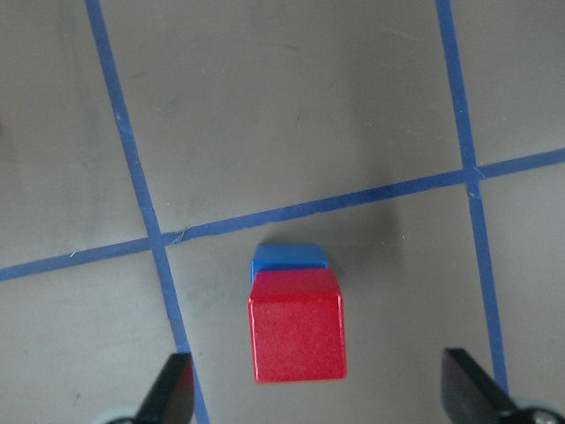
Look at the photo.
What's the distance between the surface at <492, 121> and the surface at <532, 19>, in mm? Roughly 73 millimetres.
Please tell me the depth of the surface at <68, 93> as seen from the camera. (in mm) Roughly 293 millimetres.
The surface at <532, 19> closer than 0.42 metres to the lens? Yes.
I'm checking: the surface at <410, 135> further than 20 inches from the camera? No.
